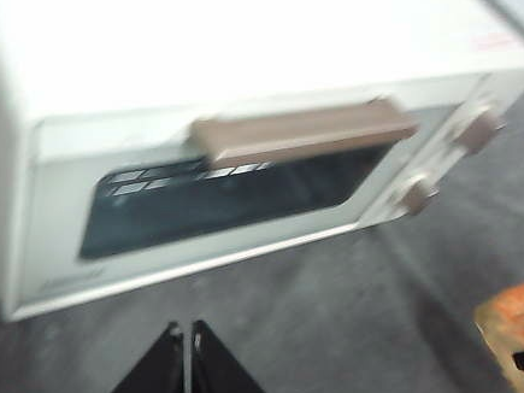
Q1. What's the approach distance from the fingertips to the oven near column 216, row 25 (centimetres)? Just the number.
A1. 18.9

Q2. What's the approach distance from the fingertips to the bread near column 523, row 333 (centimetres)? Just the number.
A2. 20.2

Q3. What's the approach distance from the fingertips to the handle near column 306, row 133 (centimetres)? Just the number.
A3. 15.7

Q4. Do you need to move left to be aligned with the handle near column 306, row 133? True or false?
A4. false

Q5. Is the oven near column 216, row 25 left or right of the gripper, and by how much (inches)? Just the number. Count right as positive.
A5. +0.6

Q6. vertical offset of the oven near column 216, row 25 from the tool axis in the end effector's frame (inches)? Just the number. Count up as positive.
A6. +2.4

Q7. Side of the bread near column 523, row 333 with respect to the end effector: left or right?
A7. right

